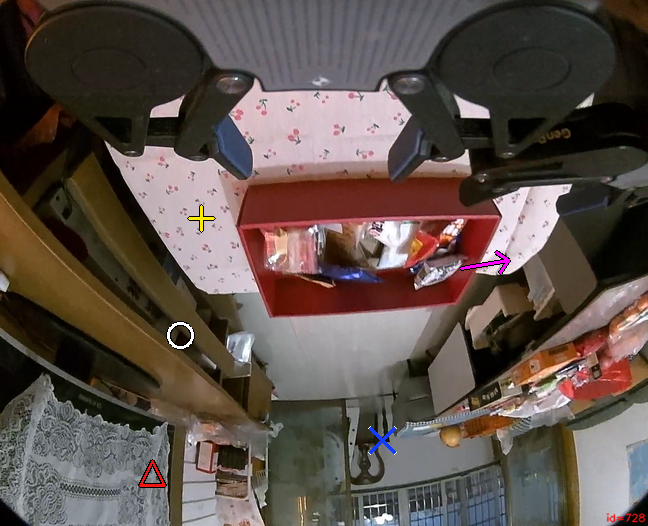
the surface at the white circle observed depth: 22.6 inches
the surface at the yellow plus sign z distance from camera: 14.9 inches
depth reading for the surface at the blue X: 116.4 inches
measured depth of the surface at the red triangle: 21.6 inches
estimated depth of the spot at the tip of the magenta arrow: 17.1 inches
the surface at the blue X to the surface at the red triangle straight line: 124.0 inches
